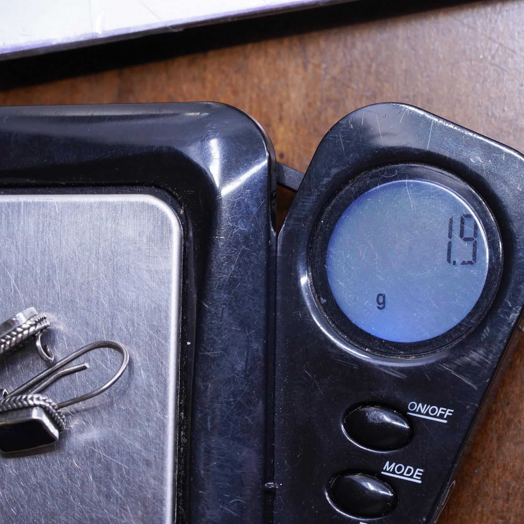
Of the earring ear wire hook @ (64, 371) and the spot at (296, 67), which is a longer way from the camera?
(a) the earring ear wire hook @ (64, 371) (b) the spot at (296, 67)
(b) the spot at (296, 67)
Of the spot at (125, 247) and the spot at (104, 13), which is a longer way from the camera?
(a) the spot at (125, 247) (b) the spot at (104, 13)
(b) the spot at (104, 13)
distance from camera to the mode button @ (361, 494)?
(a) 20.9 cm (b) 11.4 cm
(b) 11.4 cm
